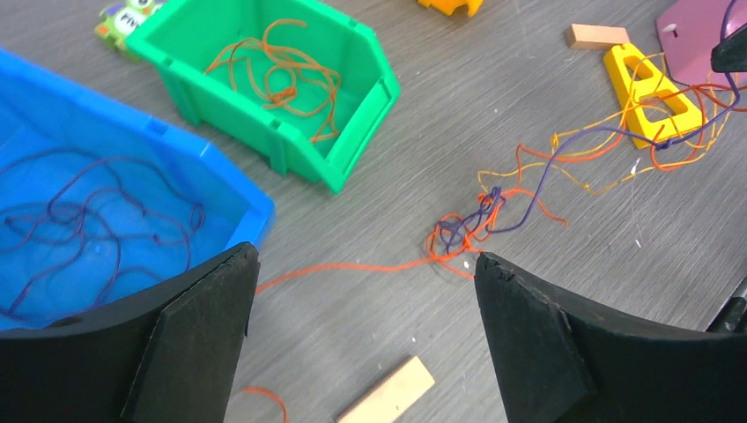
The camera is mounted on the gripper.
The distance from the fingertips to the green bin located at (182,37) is 26.2 centimetres.
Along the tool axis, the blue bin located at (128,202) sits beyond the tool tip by 11.8 centimetres.
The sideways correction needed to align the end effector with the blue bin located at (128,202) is 19.2 centimetres to the left.
